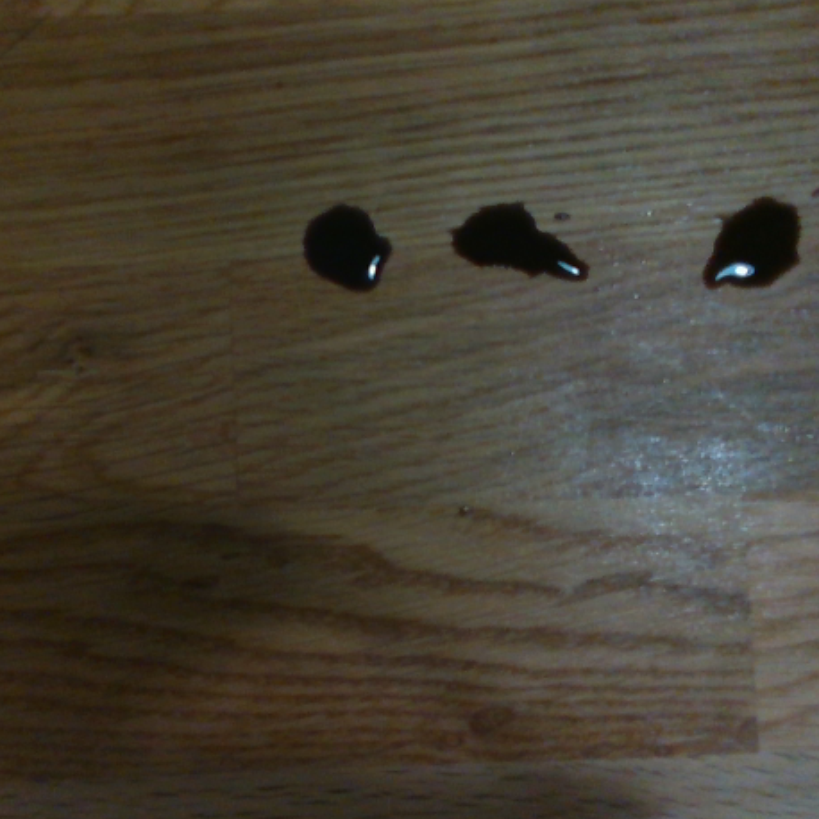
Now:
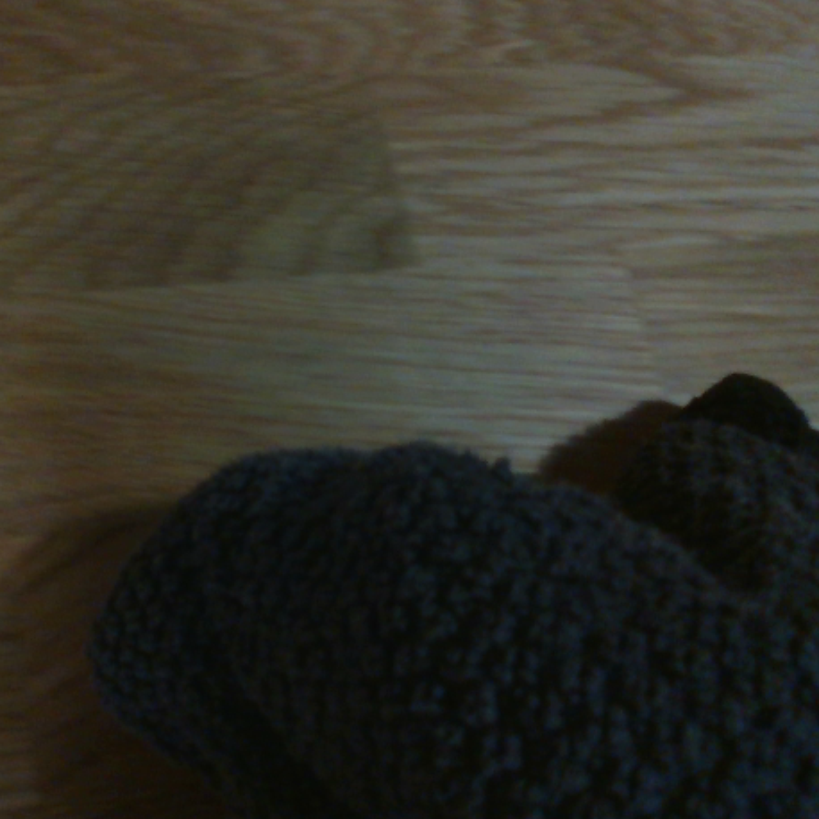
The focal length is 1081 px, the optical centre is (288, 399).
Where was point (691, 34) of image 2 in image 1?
out of view
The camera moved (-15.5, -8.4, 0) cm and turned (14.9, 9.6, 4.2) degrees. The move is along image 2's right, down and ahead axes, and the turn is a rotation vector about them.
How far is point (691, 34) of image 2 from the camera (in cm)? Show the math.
Match in image 1: out of view, so can't triangulate
Depth by eye ≈ 26.2 cm
